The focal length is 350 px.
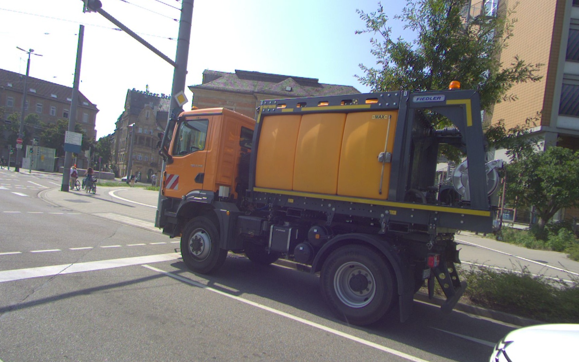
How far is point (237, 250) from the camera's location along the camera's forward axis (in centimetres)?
648

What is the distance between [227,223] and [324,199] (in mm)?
1800

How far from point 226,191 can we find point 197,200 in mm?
557

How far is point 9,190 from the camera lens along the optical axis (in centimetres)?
1834

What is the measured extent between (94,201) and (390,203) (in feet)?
57.5

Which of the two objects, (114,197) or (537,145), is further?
(114,197)

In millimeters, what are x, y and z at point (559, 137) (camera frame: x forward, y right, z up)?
(6016, 4535, 696)

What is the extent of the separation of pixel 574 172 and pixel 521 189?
116 inches

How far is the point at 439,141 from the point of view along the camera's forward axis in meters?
6.37

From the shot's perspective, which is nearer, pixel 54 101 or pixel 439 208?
pixel 439 208

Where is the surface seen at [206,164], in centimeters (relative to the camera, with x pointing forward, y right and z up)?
(640, -155, 29)

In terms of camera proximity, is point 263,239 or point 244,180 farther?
point 244,180

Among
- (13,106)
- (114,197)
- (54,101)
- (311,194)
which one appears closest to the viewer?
(311,194)

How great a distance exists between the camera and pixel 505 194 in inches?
172

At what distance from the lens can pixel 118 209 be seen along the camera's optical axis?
15492mm

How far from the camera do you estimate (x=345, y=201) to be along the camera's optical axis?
193 inches

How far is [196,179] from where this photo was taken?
6436 mm

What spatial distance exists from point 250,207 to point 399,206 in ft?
11.4

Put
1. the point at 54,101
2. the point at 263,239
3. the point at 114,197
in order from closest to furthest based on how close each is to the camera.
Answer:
the point at 263,239
the point at 114,197
the point at 54,101

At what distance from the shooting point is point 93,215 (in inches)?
509

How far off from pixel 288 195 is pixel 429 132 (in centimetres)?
267

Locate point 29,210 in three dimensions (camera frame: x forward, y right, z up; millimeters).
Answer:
(11827, -9133, -1003)

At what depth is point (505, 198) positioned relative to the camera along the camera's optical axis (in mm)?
4317
